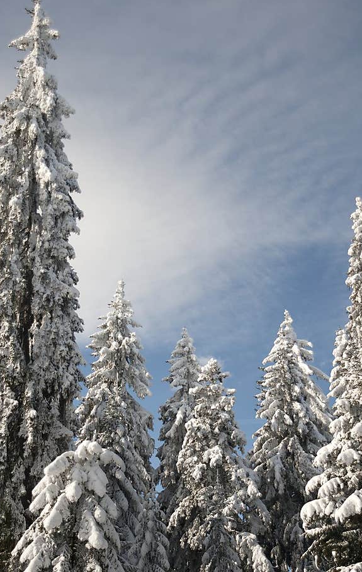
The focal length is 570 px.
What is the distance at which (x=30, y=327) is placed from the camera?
52.8ft

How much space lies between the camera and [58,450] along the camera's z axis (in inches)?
588

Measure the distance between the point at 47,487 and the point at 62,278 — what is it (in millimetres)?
6689

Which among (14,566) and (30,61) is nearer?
(14,566)

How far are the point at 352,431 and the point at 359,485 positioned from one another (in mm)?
1320

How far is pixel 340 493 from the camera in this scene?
14.1m

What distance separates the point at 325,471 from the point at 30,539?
7.34m

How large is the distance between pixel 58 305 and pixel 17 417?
10.6ft

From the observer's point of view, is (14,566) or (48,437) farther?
(48,437)

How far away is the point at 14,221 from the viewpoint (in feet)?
53.8

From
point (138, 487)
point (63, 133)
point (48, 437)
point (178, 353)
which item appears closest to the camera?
point (48, 437)

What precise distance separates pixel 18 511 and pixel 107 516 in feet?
10.6

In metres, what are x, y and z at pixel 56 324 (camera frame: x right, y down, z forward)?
(-3.43, 1.07, 15.76)

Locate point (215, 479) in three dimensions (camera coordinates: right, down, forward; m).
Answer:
(1.42, 7.94, 23.15)

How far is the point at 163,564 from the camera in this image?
67.0 feet

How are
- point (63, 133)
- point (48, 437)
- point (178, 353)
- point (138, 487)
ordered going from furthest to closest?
point (178, 353)
point (138, 487)
point (63, 133)
point (48, 437)

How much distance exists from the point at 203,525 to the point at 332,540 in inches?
345

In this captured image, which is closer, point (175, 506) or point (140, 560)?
point (140, 560)

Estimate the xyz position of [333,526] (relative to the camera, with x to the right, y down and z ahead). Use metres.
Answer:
(3.68, 5.82, 13.60)

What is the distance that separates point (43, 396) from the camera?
15.4 metres

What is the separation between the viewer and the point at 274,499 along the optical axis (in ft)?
83.0

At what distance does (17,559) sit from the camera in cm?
1256

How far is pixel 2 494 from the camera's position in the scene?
1385 cm
